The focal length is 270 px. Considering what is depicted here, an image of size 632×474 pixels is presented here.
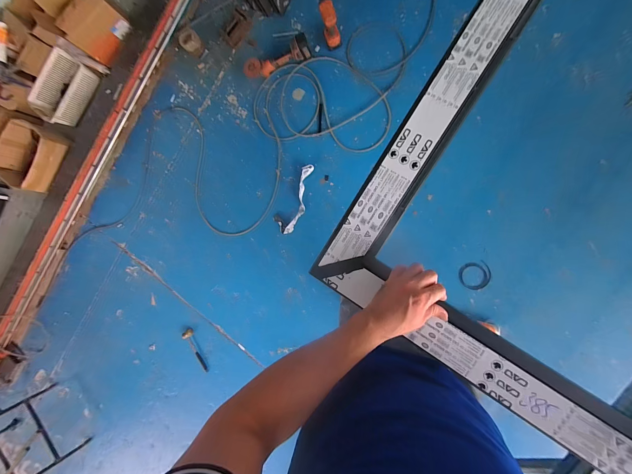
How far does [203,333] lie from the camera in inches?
63.10

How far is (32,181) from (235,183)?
1241mm

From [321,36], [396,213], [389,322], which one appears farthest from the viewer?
[321,36]

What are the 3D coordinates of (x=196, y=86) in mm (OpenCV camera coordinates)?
(-722, -910, 1619)

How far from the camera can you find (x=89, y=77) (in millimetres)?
1680

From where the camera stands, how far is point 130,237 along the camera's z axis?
1.688 meters

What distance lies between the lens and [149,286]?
1.695 meters

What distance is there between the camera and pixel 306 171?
142.0cm

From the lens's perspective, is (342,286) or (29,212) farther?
(29,212)

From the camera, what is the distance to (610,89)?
1206 millimetres

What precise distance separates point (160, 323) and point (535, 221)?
83.53 inches

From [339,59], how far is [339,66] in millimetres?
38

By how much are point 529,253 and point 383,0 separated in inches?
58.10

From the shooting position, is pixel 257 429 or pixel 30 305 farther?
pixel 30 305

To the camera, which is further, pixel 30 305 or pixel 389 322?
pixel 30 305

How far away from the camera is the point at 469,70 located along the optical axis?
461mm

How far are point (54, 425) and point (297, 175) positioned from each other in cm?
230.3

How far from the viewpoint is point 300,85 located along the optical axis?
4.785 ft

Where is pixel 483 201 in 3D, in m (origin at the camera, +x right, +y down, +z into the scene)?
(0.797, -0.170, 1.279)

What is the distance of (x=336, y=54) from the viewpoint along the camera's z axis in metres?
1.419

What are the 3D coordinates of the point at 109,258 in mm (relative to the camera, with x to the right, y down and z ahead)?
(-1334, 137, 1736)

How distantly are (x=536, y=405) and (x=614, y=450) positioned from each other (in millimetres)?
115

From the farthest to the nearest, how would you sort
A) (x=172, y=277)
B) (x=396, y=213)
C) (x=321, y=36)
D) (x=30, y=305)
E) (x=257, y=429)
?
(x=30, y=305) > (x=172, y=277) > (x=321, y=36) > (x=396, y=213) > (x=257, y=429)
